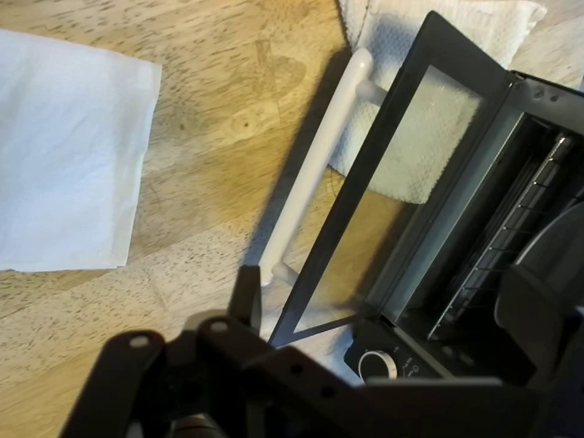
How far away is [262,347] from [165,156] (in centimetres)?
22.2

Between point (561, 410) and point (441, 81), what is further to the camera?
point (441, 81)

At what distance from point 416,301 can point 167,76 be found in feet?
1.134

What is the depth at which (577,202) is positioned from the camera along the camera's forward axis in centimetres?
42.5

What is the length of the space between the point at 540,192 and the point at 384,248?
0.160m

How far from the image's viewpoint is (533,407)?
8.5 cm

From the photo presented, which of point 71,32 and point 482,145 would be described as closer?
point 71,32

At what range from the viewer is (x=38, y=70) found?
23.9cm

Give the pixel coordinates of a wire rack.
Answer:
(505, 228)

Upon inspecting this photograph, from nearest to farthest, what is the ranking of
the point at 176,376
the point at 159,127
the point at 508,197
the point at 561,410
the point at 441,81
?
the point at 561,410 → the point at 176,376 → the point at 159,127 → the point at 441,81 → the point at 508,197

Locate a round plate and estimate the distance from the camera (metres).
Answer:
[569, 237], 0.442 metres

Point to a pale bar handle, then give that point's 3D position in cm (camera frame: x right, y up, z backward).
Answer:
[316,165], at (1.8, 4.0, -33.2)

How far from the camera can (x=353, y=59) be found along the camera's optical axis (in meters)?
0.307

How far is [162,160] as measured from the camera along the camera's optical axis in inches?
11.82

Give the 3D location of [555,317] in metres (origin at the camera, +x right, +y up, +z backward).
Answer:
(0.074, -0.028, -0.125)

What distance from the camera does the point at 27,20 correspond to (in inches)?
8.92

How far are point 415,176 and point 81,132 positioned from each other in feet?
0.906

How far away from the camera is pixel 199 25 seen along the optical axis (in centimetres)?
26.8

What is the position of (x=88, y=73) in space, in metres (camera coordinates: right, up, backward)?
(-0.113, 0.081, -0.251)

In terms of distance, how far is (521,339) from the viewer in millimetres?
143
